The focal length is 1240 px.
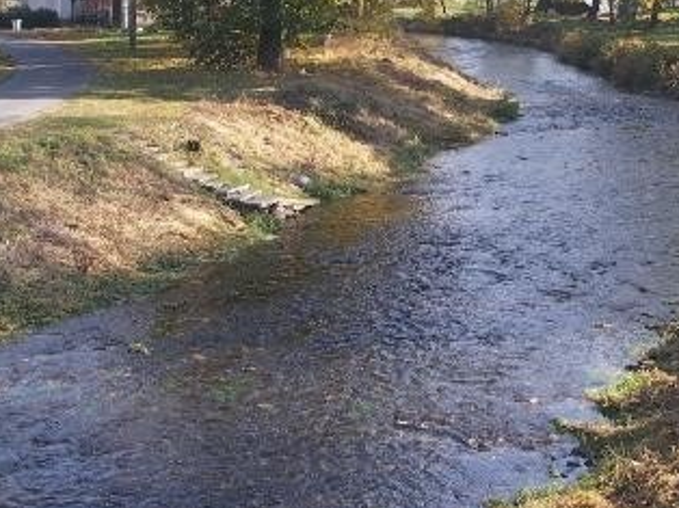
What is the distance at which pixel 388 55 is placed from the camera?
46.8m

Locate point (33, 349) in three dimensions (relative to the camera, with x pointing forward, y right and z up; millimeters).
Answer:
(17215, -4177, -1286)

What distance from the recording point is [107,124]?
2761 centimetres

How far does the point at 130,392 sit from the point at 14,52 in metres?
42.1

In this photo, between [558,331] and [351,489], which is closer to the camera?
[351,489]

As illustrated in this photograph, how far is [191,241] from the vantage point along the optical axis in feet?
75.5

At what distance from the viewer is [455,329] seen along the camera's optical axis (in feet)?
57.2

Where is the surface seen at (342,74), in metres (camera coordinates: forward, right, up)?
(39.97, 0.11, 5.85)

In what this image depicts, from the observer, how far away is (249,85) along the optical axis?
35746 mm

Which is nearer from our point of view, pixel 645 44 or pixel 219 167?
pixel 219 167

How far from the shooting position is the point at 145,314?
1883 cm

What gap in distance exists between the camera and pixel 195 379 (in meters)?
15.6

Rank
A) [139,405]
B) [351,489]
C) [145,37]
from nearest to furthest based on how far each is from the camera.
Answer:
[351,489] → [139,405] → [145,37]

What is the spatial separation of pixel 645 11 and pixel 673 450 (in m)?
54.8

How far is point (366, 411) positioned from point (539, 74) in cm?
4398

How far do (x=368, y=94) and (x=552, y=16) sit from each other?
39670 mm

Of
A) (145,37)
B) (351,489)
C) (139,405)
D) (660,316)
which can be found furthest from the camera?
(145,37)

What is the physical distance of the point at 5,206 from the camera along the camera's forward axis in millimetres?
21489

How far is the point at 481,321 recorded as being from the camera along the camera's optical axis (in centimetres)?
1784

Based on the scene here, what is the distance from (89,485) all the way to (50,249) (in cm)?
914

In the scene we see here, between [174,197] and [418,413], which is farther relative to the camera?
[174,197]

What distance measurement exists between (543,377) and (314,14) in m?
25.2

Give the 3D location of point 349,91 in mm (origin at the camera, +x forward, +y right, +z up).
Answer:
(36635, 297, 4844)
